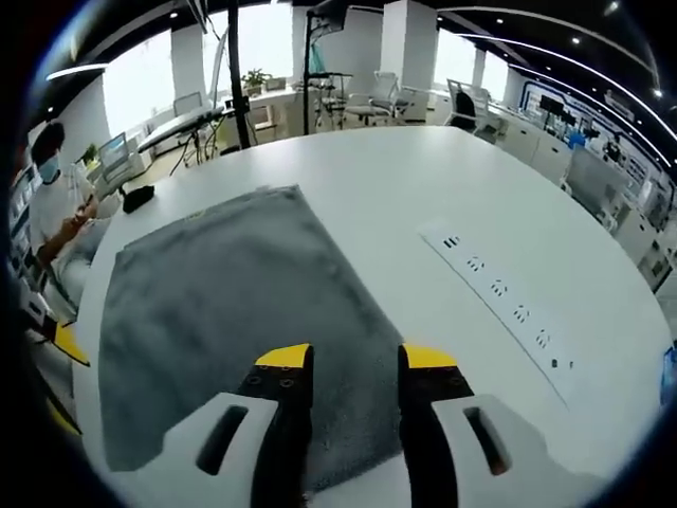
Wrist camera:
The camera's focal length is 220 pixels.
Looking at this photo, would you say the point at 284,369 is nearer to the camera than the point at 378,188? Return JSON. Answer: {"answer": true}
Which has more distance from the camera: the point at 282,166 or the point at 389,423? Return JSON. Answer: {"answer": "point at 282,166"}
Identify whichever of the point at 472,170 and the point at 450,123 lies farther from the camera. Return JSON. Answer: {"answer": "point at 450,123"}
